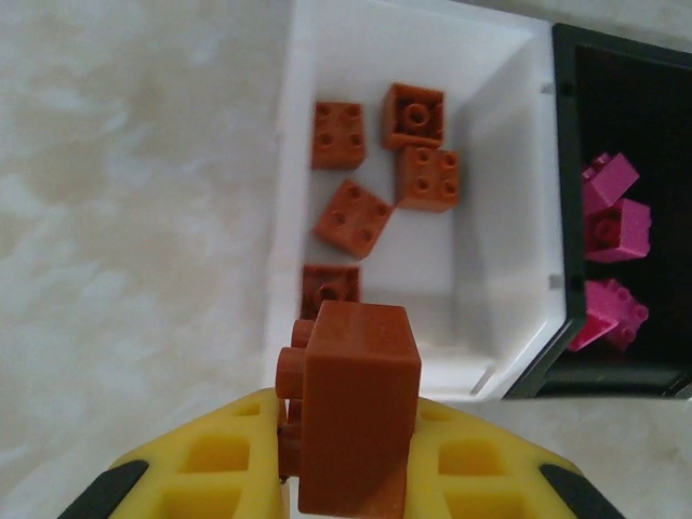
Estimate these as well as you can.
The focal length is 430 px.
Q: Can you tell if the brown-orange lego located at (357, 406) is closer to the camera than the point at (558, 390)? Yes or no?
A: yes
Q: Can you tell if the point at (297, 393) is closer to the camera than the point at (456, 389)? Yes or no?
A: yes
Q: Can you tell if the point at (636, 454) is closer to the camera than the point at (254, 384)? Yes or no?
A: no
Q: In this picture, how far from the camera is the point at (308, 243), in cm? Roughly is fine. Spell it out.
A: twenty-three centimetres
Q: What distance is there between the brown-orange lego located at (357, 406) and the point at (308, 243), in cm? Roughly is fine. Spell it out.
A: seventeen centimetres
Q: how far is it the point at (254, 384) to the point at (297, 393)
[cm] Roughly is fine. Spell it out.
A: fifteen centimetres
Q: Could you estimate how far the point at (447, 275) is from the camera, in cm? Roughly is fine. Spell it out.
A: twenty-five centimetres
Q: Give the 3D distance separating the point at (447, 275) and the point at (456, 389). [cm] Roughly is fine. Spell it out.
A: seven centimetres
